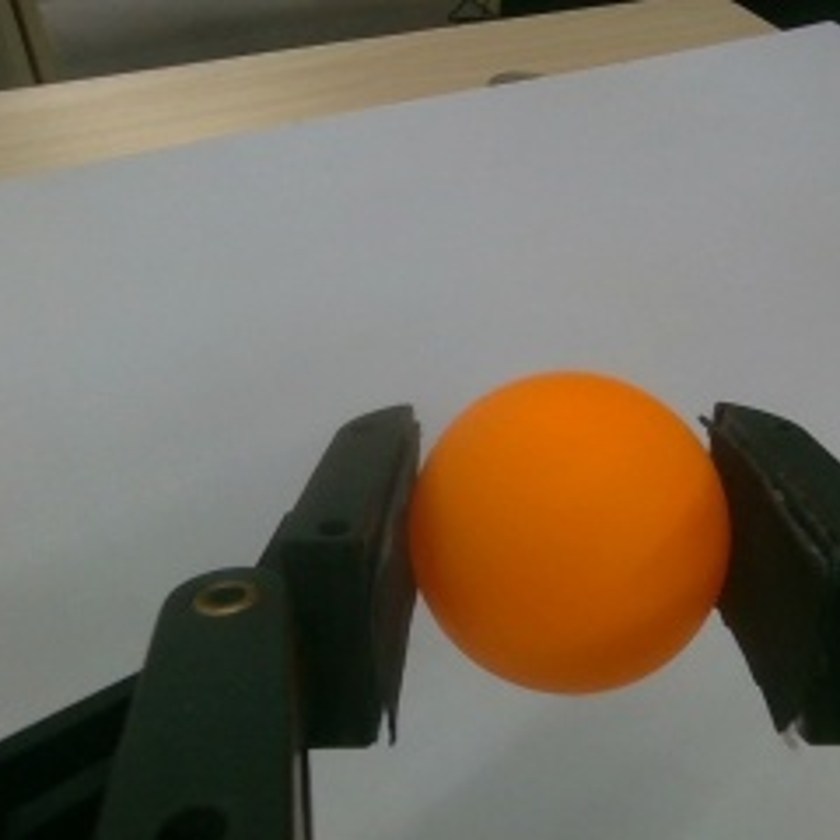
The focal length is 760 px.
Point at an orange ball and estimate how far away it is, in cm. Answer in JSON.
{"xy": [568, 533], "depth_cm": 7.5}
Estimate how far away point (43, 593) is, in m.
0.19
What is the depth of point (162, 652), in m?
0.06
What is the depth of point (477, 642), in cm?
8.4
